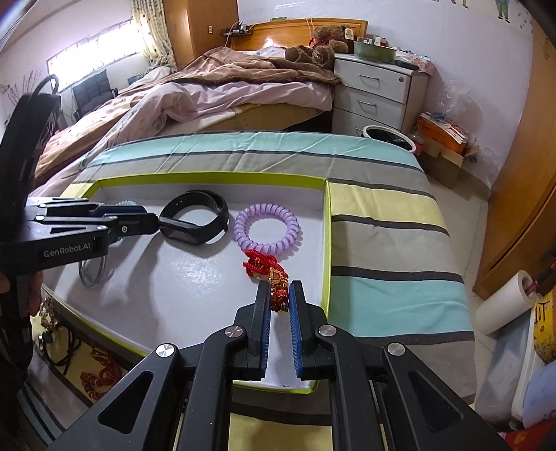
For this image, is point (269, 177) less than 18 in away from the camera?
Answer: yes
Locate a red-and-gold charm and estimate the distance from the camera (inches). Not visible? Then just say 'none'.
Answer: (268, 275), 5.7 in
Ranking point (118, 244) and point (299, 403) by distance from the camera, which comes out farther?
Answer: point (118, 244)
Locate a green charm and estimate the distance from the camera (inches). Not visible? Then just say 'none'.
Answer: none
